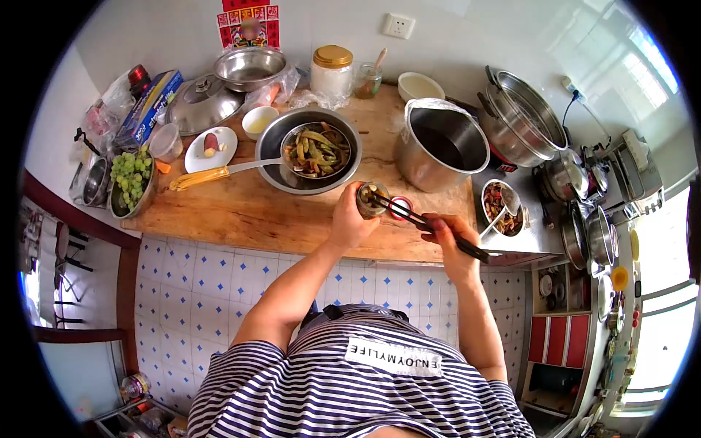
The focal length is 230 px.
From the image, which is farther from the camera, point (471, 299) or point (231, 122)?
point (231, 122)

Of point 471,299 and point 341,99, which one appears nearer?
point 471,299

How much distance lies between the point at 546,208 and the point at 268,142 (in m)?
1.117

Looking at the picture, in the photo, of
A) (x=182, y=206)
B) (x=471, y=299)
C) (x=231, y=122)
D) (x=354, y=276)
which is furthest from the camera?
(x=354, y=276)

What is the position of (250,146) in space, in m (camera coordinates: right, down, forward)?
(-0.317, -0.235, 0.551)

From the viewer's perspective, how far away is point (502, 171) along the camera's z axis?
30.06 inches

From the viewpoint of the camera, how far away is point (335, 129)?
0.550 m

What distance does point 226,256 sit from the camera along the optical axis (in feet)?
4.155

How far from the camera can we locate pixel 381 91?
67.8 cm

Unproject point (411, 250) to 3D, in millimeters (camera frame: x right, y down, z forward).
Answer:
(125, 55, 554)

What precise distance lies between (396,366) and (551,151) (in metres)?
0.853

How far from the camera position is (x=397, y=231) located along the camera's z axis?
1.827 feet

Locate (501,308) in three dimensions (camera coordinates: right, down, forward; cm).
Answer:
(111.2, 63.9, 145.6)

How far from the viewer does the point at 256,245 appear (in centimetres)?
48.5

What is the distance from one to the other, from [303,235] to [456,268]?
0.340 meters

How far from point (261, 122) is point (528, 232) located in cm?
99.0

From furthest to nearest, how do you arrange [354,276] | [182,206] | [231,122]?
[354,276]
[231,122]
[182,206]

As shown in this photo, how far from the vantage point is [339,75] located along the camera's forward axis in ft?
1.890

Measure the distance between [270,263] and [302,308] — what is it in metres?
1.075

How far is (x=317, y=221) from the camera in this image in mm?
518

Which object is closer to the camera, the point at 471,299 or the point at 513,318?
the point at 471,299

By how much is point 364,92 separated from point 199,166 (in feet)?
1.849

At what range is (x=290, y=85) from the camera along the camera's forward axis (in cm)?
57.4
